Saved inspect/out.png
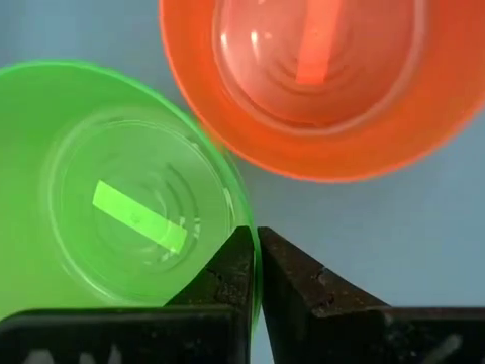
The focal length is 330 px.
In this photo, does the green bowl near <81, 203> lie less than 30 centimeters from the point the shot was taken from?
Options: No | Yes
Yes
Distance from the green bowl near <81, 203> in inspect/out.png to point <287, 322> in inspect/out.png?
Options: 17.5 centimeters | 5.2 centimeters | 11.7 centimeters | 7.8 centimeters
11.7 centimeters
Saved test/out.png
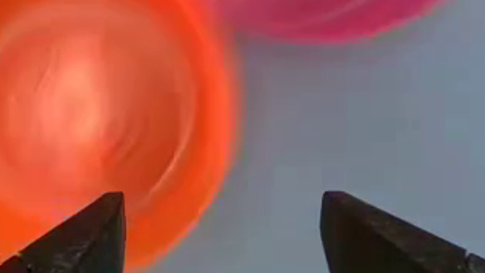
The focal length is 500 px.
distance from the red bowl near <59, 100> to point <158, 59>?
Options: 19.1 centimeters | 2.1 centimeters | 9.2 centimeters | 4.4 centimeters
4.4 centimeters
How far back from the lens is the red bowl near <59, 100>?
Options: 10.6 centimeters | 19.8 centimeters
19.8 centimeters
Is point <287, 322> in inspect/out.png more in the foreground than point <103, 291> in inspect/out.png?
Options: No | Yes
Yes
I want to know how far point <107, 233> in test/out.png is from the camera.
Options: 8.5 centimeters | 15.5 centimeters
8.5 centimeters
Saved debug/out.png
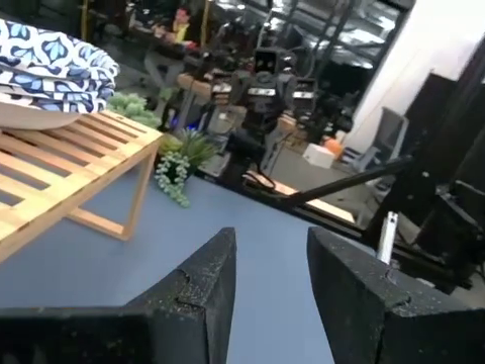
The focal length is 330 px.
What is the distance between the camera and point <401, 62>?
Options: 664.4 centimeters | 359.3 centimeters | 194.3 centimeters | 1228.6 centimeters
359.3 centimeters
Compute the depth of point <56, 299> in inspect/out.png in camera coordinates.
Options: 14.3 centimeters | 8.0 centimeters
14.3 centimeters
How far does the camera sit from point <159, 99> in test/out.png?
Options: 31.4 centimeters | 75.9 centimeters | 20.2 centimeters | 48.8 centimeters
20.2 centimeters
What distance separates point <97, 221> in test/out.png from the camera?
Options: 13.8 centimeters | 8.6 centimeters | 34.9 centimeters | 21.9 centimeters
8.6 centimeters
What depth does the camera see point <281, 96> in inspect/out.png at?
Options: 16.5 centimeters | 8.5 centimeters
16.5 centimeters
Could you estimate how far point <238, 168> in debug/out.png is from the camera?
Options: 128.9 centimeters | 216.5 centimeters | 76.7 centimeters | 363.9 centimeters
76.7 centimeters
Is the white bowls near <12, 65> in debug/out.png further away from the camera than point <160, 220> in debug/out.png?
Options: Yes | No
No
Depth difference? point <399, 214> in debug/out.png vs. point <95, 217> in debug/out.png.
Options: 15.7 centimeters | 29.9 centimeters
29.9 centimeters
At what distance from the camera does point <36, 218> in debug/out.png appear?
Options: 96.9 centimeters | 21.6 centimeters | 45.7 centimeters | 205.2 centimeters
21.6 centimeters
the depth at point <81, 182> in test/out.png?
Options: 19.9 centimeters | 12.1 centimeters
19.9 centimeters
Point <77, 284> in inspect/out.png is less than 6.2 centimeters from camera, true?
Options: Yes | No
No
